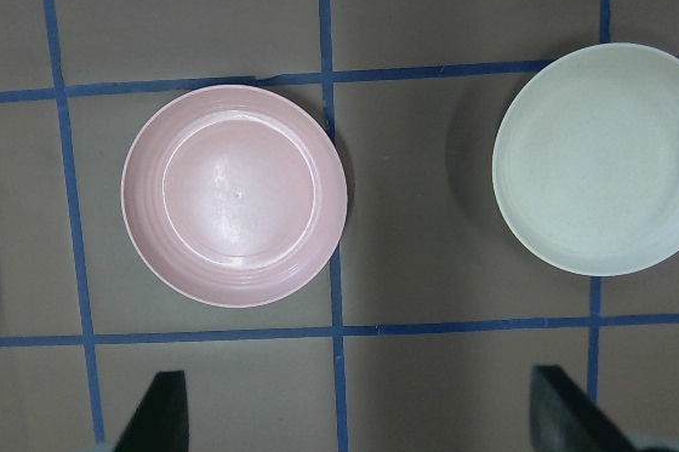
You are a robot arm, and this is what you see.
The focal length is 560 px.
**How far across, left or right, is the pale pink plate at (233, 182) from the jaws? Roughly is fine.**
My estimate is 9 centimetres left.

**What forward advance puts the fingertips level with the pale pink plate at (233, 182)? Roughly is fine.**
Something like 36 centimetres.

